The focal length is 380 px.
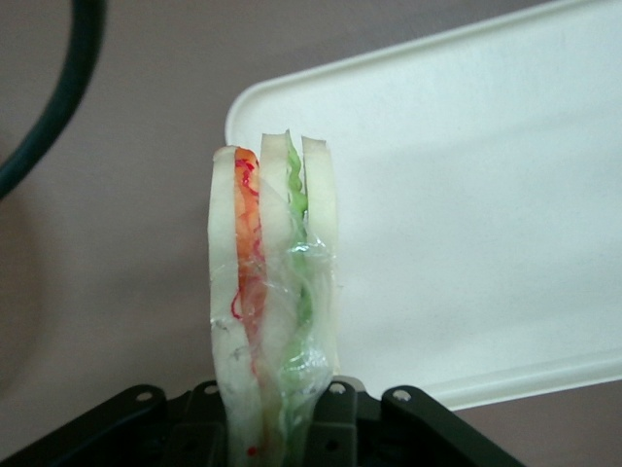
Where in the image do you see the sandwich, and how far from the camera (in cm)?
(273, 292), 12.6 cm

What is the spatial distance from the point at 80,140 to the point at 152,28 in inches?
3.75

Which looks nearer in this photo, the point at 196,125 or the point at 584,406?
the point at 196,125

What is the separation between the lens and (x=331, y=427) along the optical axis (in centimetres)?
9.2

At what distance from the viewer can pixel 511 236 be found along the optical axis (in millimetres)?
271

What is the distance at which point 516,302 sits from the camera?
280 mm

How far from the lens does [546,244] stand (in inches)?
10.67

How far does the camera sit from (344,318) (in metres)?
0.288

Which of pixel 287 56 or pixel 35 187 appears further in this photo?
pixel 35 187

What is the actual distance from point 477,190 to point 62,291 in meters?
0.326

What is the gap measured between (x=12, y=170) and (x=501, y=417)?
42.2 cm

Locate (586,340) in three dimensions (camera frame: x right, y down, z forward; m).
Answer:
(0.207, 0.077, 0.284)

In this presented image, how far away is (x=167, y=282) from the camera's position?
29.1cm

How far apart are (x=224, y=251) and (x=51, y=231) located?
232 mm

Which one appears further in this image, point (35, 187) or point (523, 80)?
point (35, 187)

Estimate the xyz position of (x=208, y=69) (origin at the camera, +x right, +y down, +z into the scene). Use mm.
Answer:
(-73, -117, 260)

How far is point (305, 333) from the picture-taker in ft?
0.401

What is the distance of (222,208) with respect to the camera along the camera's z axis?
0.447 ft
